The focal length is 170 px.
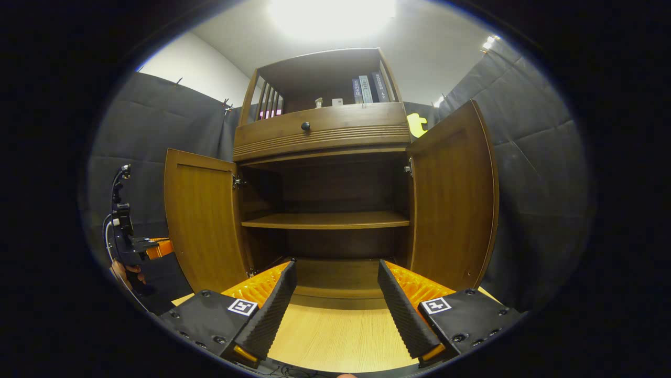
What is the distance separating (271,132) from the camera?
47.1 centimetres

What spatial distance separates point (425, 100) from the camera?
1302 millimetres

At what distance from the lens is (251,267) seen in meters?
0.524

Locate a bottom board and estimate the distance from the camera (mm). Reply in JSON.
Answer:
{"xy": [335, 275], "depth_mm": 630}

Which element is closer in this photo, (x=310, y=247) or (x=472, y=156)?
(x=472, y=156)

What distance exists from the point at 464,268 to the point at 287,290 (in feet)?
0.769

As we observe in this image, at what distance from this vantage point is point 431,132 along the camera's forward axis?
0.262 metres

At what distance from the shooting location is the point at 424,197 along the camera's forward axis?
13.54 inches

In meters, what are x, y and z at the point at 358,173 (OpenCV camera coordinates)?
(0.104, -0.105, 0.791)

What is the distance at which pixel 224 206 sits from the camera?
1.486ft

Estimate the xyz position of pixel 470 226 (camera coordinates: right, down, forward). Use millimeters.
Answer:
(181, 50, 173)

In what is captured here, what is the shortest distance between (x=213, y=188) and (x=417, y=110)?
169.2 centimetres

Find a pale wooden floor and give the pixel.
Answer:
[335, 341]

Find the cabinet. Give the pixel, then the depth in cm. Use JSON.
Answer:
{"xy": [322, 134], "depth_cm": 44.5}

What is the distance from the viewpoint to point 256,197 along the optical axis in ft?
2.000

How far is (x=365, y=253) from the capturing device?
809mm

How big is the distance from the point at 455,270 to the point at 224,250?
0.600 metres

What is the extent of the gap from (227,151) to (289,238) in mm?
826
